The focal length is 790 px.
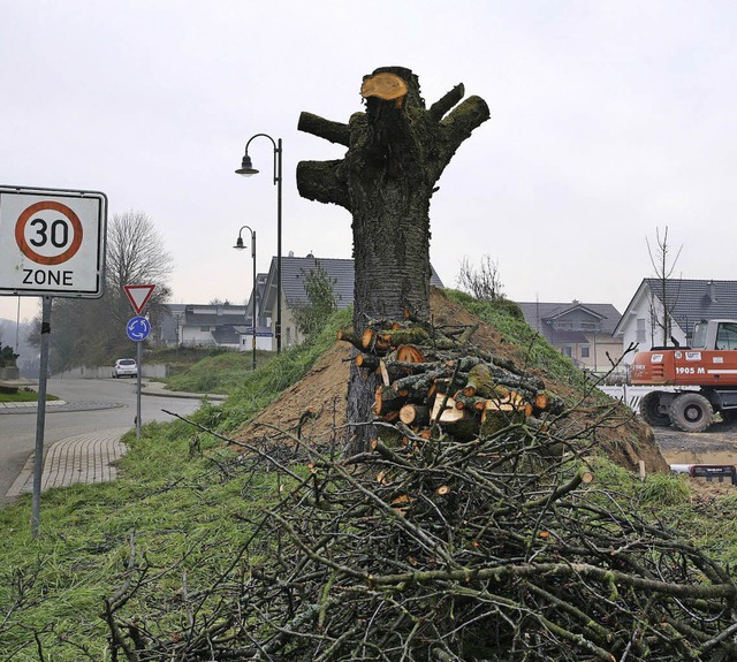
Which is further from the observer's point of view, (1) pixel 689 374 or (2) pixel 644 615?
(1) pixel 689 374

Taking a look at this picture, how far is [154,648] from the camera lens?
2.86 metres

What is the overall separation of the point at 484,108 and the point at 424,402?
14.6 feet

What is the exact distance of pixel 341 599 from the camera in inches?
104

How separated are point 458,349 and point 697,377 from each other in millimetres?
16643

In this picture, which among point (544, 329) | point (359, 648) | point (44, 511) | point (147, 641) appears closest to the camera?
point (359, 648)

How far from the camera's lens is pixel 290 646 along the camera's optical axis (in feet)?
9.14

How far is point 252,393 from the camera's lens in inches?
581

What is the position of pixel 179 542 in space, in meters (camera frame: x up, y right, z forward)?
(-1.53, -1.37, 5.71)

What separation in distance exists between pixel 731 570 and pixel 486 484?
6.22 ft

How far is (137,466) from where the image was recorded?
11062 millimetres

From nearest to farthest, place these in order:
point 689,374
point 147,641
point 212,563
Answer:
point 147,641 < point 212,563 < point 689,374

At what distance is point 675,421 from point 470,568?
64.9 ft

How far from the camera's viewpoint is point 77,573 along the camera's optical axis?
5.29 m

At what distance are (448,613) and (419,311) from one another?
518 centimetres

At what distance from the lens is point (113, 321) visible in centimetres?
7275

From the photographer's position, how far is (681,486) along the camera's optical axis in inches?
271

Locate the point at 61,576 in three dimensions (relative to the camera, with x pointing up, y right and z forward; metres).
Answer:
(-1.64, -2.05, 5.27)

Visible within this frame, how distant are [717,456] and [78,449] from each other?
12178 mm

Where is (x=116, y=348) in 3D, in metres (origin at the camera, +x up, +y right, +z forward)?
(-1.56, -22.77, 71.44)

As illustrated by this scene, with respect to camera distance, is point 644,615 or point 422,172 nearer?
point 644,615

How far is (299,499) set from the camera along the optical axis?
128 inches

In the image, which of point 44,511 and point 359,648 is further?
point 44,511
